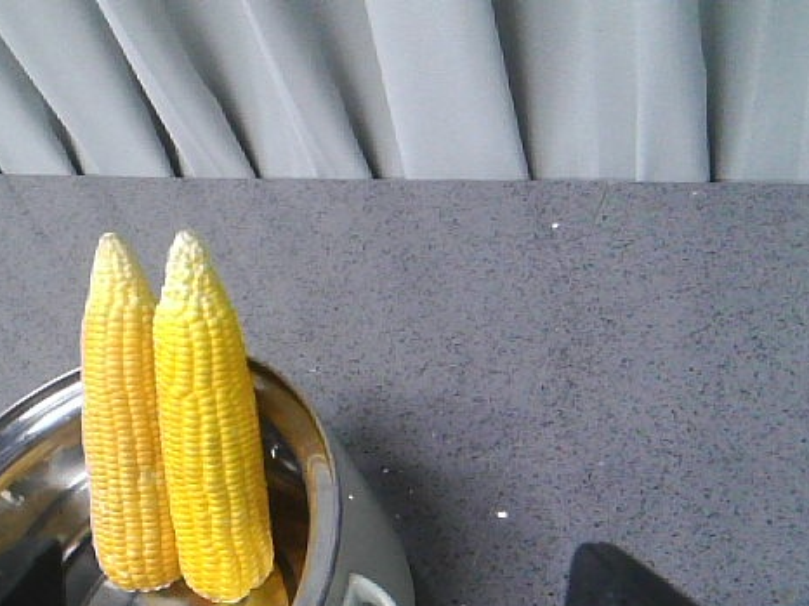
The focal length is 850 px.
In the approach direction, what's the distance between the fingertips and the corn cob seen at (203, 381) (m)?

~0.249 m

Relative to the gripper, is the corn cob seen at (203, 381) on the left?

Yes

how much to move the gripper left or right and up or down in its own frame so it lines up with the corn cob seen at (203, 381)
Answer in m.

Left 0.048 m, down 0.060 m

